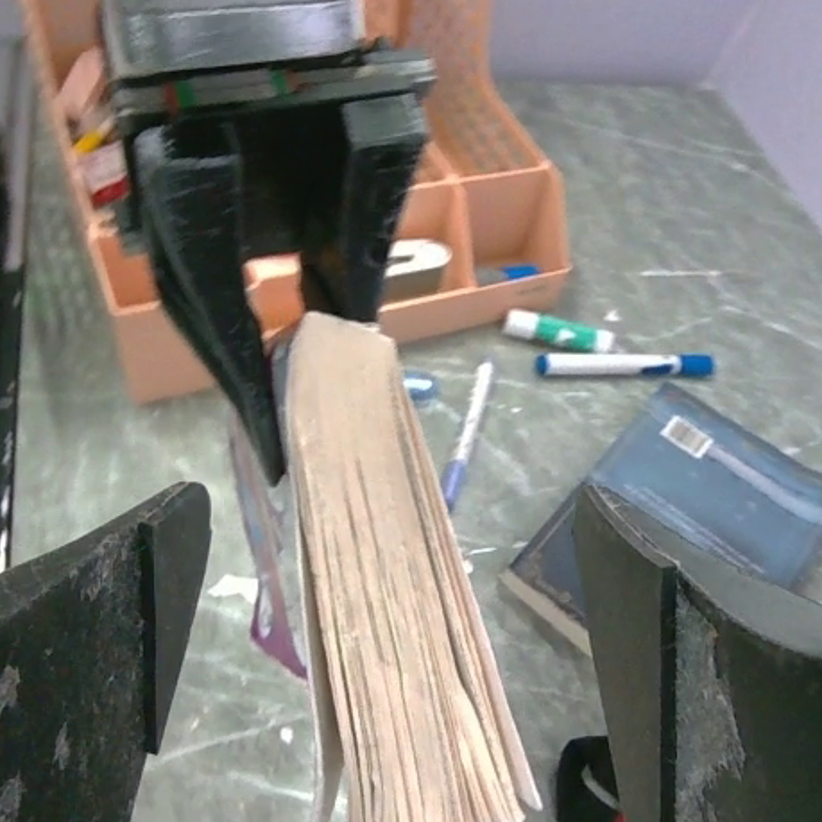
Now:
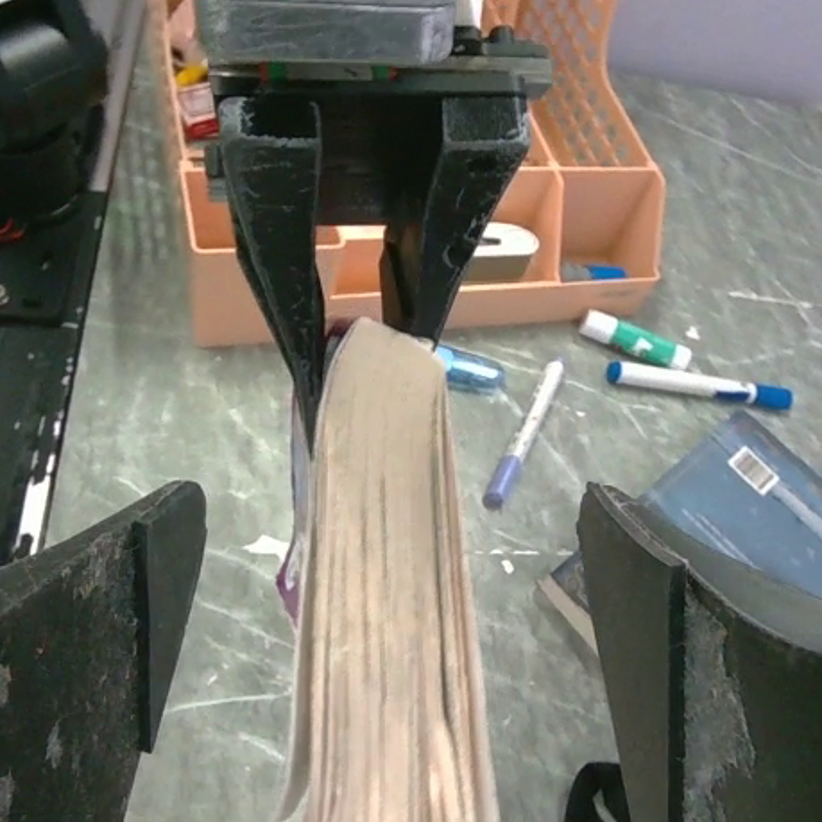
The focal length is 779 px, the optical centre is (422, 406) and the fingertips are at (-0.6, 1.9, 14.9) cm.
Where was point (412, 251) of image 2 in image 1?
[333, 262]
